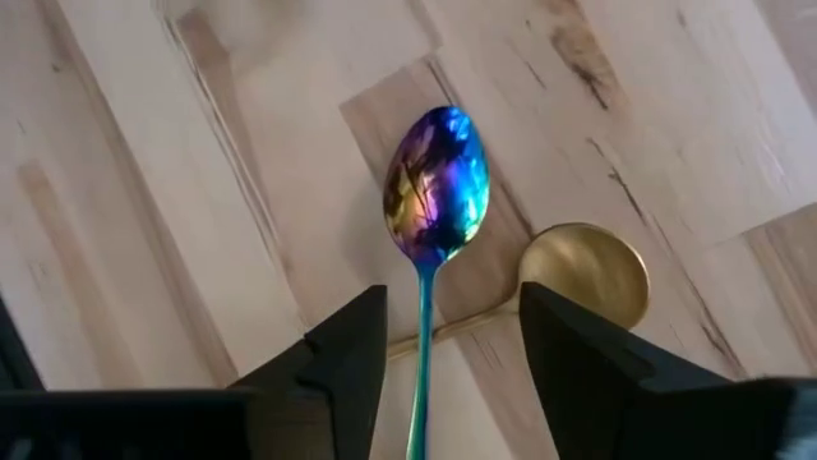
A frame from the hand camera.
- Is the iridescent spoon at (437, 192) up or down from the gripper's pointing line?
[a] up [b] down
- a
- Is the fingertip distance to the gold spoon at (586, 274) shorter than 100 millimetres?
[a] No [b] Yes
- b
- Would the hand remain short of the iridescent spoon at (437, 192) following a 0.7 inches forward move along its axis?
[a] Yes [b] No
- a
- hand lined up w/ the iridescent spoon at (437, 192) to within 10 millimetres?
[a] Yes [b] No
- b
